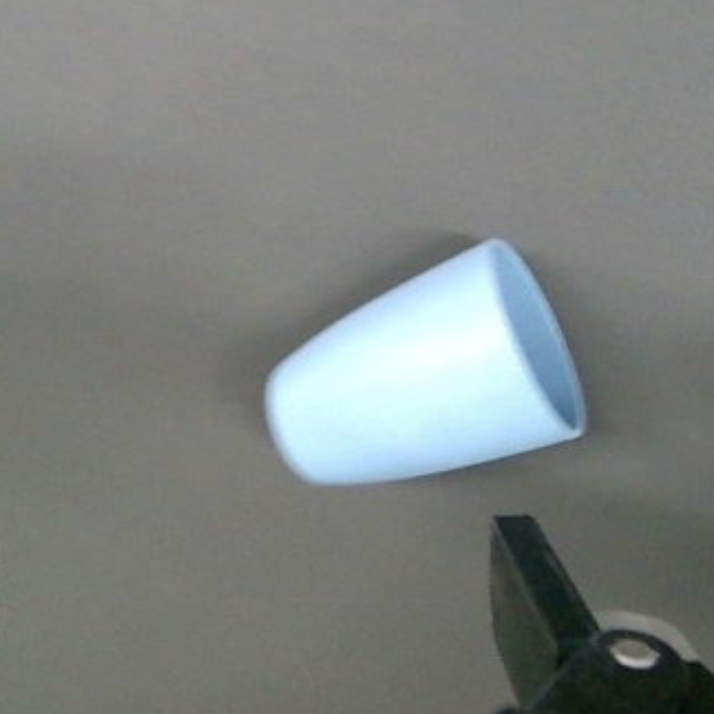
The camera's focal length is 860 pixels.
(1) sideways offset the pale blue cup vs gripper
A) right by 6 cm
B) left by 6 cm
Solution: A) right by 6 cm
(2) How far in front of the end effector tip, along its axis, is the pale blue cup?
A) 9 cm
B) 13 cm
Solution: B) 13 cm
